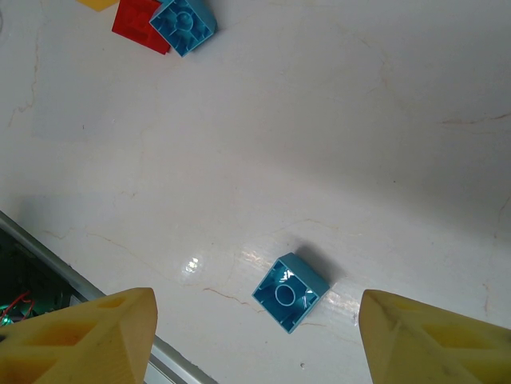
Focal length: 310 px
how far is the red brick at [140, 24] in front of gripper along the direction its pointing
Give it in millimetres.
203 mm ahead.
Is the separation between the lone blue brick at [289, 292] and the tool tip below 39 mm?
nope
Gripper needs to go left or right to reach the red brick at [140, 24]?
I'm going with left.
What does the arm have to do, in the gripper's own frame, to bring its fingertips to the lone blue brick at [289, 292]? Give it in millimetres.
Shift 19 mm right, 63 mm down and 70 mm forward.
